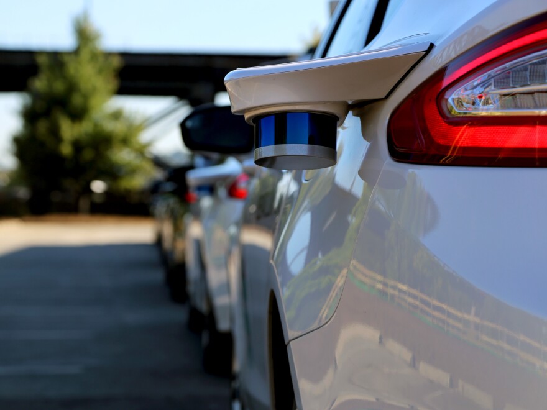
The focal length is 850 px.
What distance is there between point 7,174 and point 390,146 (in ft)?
152

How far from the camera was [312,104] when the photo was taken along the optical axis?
1.54m

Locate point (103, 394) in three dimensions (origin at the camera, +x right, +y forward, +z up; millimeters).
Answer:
(-1030, 5141, -1150)

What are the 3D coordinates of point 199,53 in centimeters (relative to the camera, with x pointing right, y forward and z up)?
(-272, 3138, 562)

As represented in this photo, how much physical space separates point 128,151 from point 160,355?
30.9 meters

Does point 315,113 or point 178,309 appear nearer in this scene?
point 315,113

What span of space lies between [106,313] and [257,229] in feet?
20.1

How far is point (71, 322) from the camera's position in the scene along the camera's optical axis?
8008mm

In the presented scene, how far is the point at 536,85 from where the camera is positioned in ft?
4.08

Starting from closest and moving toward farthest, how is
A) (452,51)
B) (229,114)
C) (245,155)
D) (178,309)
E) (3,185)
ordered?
(452,51) < (229,114) < (245,155) < (178,309) < (3,185)

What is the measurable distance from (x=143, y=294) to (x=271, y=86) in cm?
915

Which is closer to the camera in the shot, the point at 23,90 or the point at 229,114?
the point at 229,114

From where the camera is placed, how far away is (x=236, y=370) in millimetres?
3408

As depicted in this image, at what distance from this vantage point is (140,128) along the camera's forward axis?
36.5 metres

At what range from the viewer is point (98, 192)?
37188mm

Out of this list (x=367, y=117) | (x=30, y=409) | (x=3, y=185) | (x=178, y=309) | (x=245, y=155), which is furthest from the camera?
(x=3, y=185)

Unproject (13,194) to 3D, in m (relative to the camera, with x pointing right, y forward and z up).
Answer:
(-11.01, 35.91, 0.46)

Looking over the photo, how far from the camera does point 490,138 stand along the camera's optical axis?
4.25ft

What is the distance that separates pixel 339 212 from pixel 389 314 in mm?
334

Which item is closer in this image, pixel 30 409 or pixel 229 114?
pixel 229 114

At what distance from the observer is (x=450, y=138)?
1347mm

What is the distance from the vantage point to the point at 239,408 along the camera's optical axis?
335 centimetres

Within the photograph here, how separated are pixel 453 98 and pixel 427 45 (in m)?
0.11
